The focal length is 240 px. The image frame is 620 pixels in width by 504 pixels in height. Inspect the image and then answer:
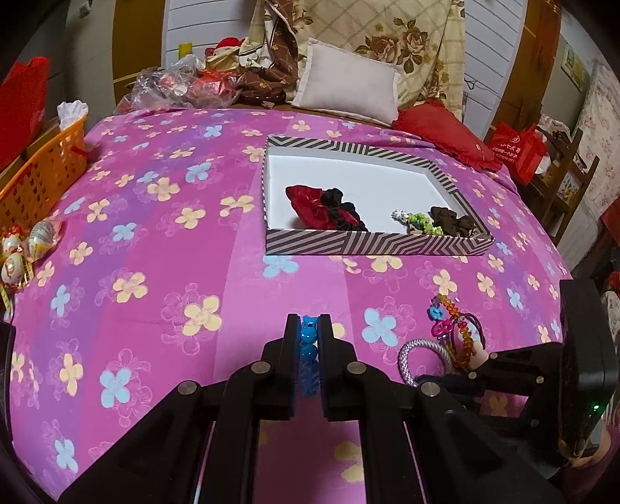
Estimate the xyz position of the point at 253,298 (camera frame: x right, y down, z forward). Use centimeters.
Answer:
(-5.1, 3.4, 20.8)

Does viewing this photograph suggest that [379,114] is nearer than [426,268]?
No

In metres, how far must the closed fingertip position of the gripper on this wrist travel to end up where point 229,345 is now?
0.087

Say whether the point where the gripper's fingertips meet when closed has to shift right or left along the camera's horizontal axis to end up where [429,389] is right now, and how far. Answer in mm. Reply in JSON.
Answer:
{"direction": "right", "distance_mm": 41}

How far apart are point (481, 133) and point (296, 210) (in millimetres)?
1421

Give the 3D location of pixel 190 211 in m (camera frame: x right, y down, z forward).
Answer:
(-0.149, -0.061, 0.266)

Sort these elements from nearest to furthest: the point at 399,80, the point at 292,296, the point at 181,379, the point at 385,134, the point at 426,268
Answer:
the point at 181,379 < the point at 292,296 < the point at 426,268 < the point at 385,134 < the point at 399,80

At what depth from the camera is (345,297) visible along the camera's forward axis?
8.79 inches

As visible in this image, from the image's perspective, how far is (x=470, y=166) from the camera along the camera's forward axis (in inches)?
22.92

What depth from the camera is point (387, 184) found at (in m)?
0.373

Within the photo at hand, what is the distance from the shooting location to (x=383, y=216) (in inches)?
12.38

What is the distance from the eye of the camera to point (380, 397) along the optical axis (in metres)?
0.063

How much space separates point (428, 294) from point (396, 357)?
0.090m

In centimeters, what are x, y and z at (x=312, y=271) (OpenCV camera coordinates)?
(0.3, 1.1, 23.7)

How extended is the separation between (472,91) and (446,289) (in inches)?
48.89

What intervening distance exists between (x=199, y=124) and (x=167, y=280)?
0.449 m

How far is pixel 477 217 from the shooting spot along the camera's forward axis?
0.312 meters

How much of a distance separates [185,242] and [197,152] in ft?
0.754

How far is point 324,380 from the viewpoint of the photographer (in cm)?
7.7

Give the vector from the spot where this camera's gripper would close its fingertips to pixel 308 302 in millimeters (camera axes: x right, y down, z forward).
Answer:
(-1, 3, 84)

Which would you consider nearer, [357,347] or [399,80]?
[357,347]

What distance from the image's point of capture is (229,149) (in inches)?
15.08

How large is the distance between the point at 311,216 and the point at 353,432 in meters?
0.199

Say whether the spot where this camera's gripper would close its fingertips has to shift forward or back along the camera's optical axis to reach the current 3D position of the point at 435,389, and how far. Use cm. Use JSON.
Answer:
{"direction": "back", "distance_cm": 6.7}

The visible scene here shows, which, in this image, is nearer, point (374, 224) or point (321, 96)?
point (374, 224)

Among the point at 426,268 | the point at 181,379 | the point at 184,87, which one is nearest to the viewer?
the point at 181,379

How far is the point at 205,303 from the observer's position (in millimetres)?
196
